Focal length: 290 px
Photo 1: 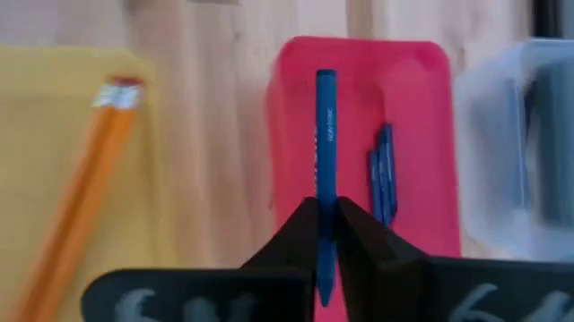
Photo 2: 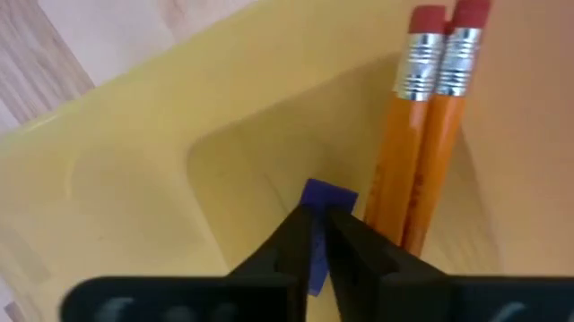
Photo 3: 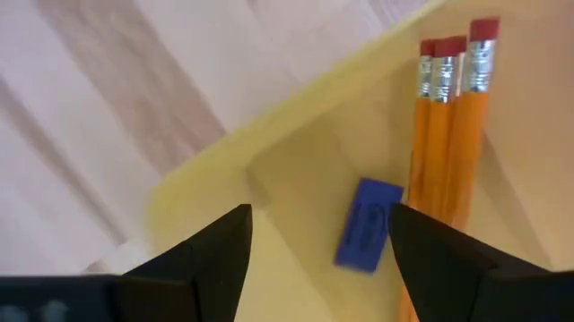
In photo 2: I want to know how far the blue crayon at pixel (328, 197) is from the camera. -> The blue crayon at pixel (328, 197) sits about 102 mm away.
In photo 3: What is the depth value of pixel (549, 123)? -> 112 mm or so.
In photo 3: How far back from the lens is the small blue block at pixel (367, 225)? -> That's 134 mm.
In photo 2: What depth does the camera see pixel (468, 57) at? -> Its depth is about 72 mm.
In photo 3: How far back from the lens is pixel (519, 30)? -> Approximately 107 mm.
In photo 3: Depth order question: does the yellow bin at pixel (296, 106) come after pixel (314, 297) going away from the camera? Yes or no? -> no
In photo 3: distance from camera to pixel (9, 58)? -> 148 mm from the camera.
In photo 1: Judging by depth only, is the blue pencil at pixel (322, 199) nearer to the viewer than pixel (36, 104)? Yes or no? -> yes
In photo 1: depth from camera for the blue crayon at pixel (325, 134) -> Maybe 96 mm.
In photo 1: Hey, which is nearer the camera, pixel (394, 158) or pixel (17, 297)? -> pixel (17, 297)
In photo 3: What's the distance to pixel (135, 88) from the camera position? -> Approximately 140 mm.
